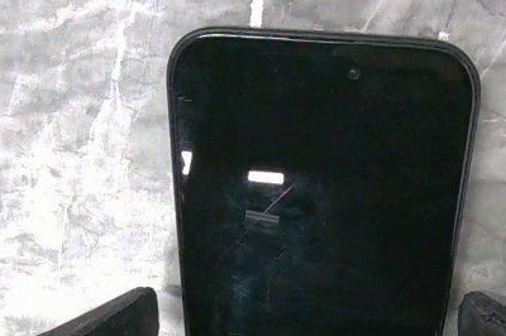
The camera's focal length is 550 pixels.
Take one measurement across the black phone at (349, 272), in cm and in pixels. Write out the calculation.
Actual size ~ 7.3 cm
Edge pixels: (179, 258), (450, 281)
Size in pixels = sqrt((450 - 179)**2 + (281 - 258)**2) = 272 px
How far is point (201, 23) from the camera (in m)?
0.129
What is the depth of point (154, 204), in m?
0.149
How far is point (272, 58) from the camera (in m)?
0.125
